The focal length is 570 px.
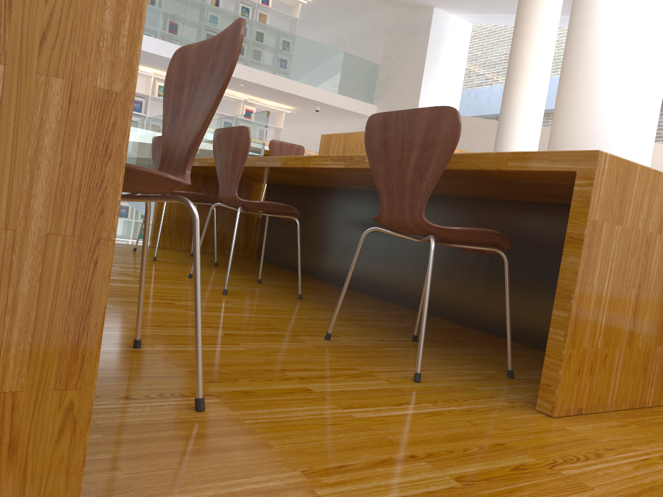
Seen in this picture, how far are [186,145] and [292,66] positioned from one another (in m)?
8.94

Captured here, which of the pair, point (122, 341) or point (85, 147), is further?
point (122, 341)

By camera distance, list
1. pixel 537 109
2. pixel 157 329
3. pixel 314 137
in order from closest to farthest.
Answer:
pixel 157 329 < pixel 537 109 < pixel 314 137

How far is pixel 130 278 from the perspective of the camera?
2.38m

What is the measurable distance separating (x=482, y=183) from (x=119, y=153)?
1.48 m

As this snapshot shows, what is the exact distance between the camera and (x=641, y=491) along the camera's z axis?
3.10ft

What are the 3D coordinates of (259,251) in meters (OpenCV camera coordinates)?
(-0.52, 0.02, 4.14)

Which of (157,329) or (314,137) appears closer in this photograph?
(157,329)

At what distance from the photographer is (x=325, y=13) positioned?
36.8ft

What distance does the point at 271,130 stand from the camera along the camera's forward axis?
14099mm

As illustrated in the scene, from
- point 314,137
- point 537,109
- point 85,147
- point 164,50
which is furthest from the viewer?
point 314,137

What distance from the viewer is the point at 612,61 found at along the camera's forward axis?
93.1 inches

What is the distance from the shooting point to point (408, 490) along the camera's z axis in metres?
0.82

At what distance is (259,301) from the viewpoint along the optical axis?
2.29 m

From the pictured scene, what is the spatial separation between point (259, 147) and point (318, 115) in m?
6.95

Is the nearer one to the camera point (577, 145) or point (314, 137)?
point (577, 145)

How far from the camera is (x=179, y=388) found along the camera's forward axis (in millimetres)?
1105

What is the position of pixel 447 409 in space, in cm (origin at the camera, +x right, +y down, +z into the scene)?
(25, 35, 124)

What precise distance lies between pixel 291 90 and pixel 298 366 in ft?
28.2

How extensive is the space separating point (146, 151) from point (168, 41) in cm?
527

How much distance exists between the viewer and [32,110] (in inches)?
20.2

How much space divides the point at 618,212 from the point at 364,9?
10337 millimetres

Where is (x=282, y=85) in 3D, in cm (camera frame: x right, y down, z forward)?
(-80, -267, 938)
